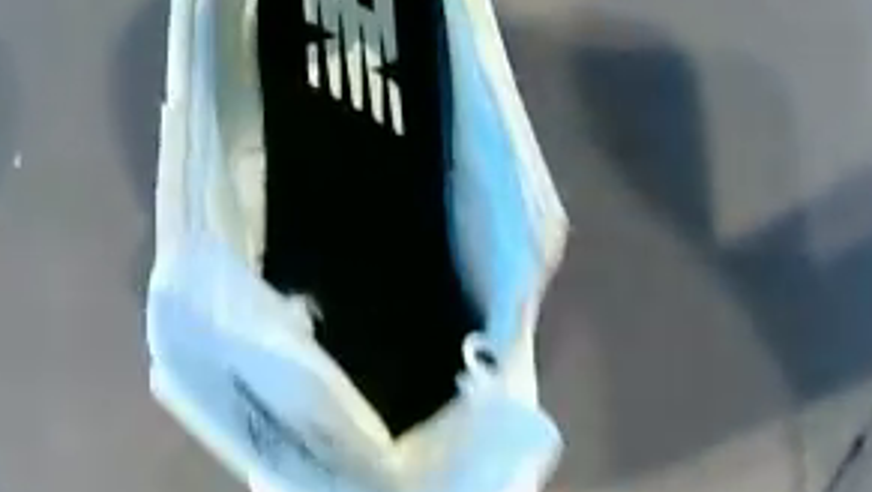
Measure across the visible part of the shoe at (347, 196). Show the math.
Real size ~ 8.6 cm
Edges: (157, 191), (561, 202)
Size in the image = sqrt((561 - 157)**2 + (202 - 191)**2) = 404 px
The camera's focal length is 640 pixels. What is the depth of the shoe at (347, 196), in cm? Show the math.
Distance = focal length * real size / size in the image = 640 * 8.6 / 404 = 13.6 cm
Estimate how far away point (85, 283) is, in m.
0.235
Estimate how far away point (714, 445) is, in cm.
24.8
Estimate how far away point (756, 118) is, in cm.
21.3
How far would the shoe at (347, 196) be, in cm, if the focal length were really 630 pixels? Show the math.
Distance = focal length * real size / size in the image = 630 * 8.6 / 404 = 13.4 cm
